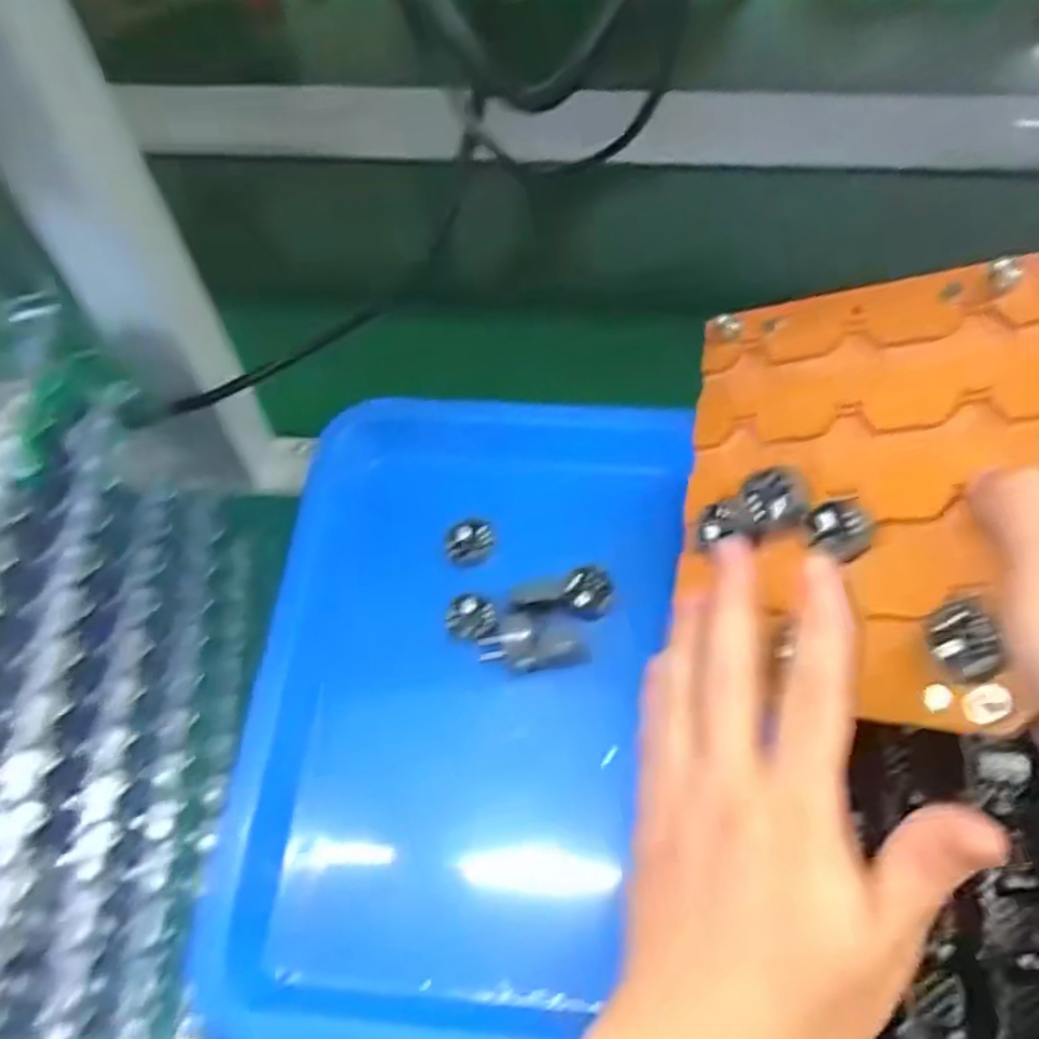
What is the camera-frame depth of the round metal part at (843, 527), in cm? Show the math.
Opposite edges: (805, 528), (874, 528)
Physical size parallel to the image plane ≈ 2.9 cm
Apparent size = 874 − 805 = 69 px
Focal length ≈ 830 px
Distance from the camera = focal length × physical size ÷ apparent size = 830 × 2.9 ÷ 69 = 34.9 cm
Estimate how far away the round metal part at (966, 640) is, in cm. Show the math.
Opposite edges: (946, 604), (987, 681)
Physical size parallel to the image plane ≈ 3.2 cm
Apparent size = √((987 − 946)² + (681 − 604)²) = 87 px
Distance from the camera = focal length × physical size ÷ apparent size = 830 × 3.2 ÷ 87 = 30.5 cm
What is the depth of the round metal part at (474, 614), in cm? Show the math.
Opposite edges: (444, 618), (498, 618)
Physical size parallel to the image plane ≈ 2.9 cm
Apparent size = 498 − 444 = 54 px
Distance from the camera = focal length × physical size ÷ apparent size = 830 × 2.9 ÷ 54 = 44.6 cm
